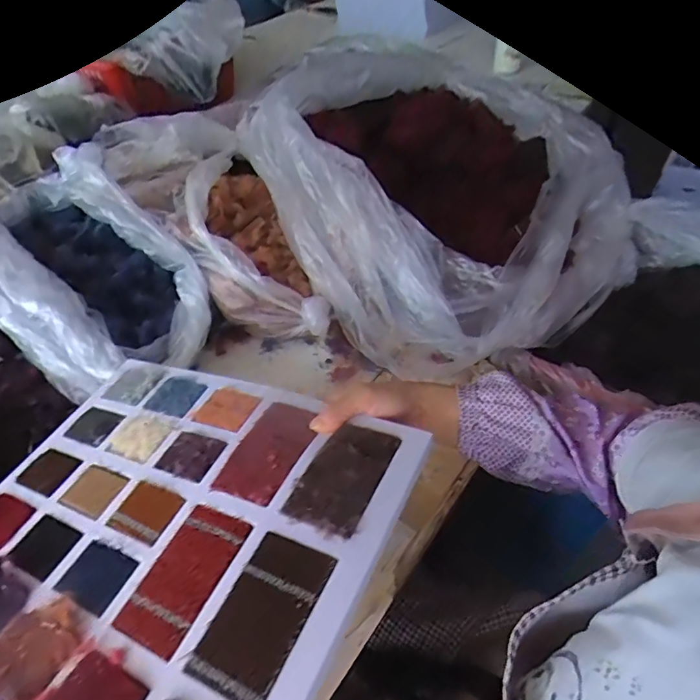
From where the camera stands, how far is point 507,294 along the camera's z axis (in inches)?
22.07

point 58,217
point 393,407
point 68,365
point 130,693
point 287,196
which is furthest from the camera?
point 58,217

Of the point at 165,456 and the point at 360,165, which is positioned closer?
the point at 165,456

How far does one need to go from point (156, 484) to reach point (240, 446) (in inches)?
2.81

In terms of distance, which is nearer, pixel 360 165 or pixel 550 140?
pixel 360 165

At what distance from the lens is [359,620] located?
1.379 feet

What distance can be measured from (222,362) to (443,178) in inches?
16.24

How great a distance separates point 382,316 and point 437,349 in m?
0.081

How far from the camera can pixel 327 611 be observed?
0.911 ft

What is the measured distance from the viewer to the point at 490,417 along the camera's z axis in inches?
16.07

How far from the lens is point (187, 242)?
631 mm

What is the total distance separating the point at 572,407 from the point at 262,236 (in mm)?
451

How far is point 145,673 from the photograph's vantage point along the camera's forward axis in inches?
10.80

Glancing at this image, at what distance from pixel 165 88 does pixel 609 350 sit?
106.1 cm

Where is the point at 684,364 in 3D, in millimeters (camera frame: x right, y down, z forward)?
(389, 17, 565)

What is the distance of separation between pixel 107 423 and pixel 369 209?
387mm

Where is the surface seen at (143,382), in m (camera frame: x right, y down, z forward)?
(-0.206, 0.032, 0.485)

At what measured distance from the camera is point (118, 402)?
474 mm

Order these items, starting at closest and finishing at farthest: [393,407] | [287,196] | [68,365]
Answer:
[393,407] < [68,365] < [287,196]

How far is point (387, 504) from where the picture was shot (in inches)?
12.79

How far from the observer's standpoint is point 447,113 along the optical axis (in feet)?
2.558

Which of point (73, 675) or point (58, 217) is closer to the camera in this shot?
point (73, 675)

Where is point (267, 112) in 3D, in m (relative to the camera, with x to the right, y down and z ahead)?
(-0.109, -0.312, 0.639)
